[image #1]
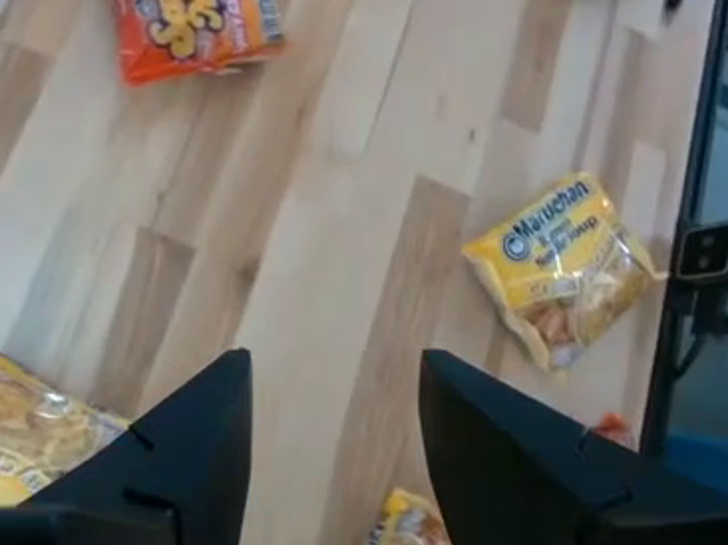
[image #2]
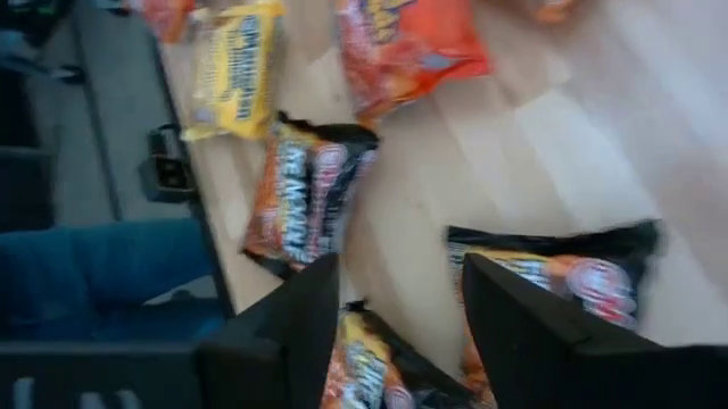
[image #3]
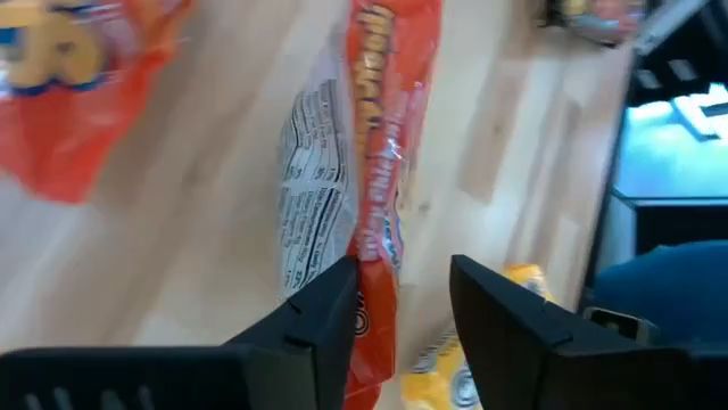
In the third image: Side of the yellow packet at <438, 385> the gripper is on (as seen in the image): left
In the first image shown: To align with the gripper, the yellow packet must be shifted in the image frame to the left.
